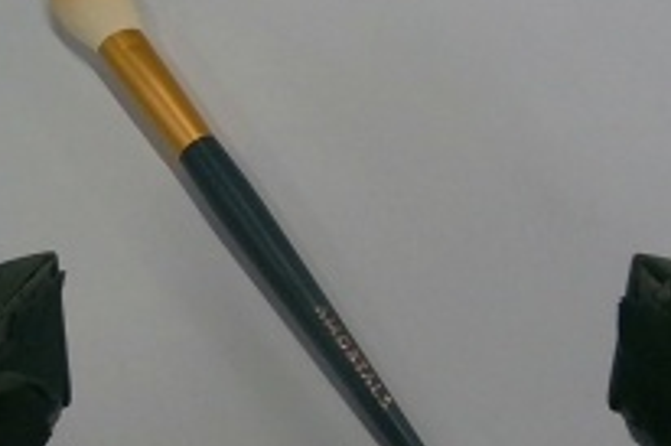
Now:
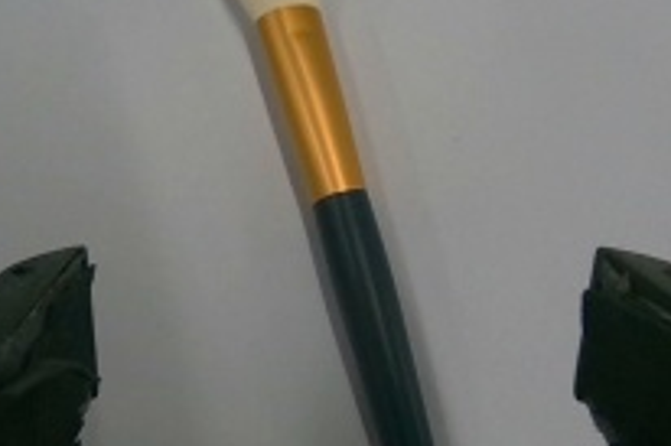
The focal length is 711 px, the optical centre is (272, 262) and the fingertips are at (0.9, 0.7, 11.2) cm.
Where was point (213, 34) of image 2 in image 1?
[69, 73]
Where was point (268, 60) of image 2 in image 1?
[116, 75]
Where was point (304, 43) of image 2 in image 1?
[138, 54]
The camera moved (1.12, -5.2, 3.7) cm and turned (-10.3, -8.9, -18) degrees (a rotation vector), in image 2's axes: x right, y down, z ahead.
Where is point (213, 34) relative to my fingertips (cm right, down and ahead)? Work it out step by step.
In image 1: (69, 73)
Lens distortion: small
With the camera's turn undone = (69, 73) rotated by (10.3, 8.9, 18) degrees = (264, -104)
Parallax in y = -104 - 34 = -138 px
Pixels from centre = -104 - 262 = -366 px
Depth = (focal length × move down - pixels from centre × move ahead) / parallax = (711 × (-5.2) - (-366) × 3.7) / (-138) = (-3697.2 - (-1354.2)) / (-138) = -2343 / (-138) = 17.0 cm
Right of the camera = (x - centre x) × depth / focal length = (213 - 272) × 17.0 / 711 = -1.4 cm
Down from the camera = (y - centre y) × depth / focal length = (34 - 262) × 17.0 / 711 = -5.5 cm
From the fingertips = (right, down, depth) - fingertips = (-1.4, -5.5, 17.0) - (0.9, 0.7, 11.2) = (-2.3, -6.2, 5.8) cm
Is that point where the fingertips would close? no
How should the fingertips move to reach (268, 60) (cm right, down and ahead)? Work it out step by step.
In image 1: (116, 75)
Lens distortion: small
With the camera's turn undone = (116, 75) rotated by (10.3, 8.9, 18) degrees = (310, -89)
Parallax in y = -89 - 60 = -149 px
Pixels from centre = -89 - 262 = -351 px
Depth = (focal length × move down - pixels from centre × move ahead) / parallax = (711 × (-5.2) - (-351) × 3.7) / (-149) = (-3697.2 - (-1298.7)) / (-149) = -2398.5 / (-149) = 16.1 cm
Right of the camera = (x - centre x) × depth / focal length = (268 - 272) × 16.1 / 711 = -0.1 cm
Down from the camera = (y - centre y) × depth / focal length = (60 - 262) × 16.1 / 711 = -4.6 cm
From the fingertips = (right, down, depth) - fingertips = (-0.1, -4.6, 16.1) - (0.9, 0.7, 11.2) = (-1.0, -5.3, 4.9) cm
Is that point where the fingertips would close? no
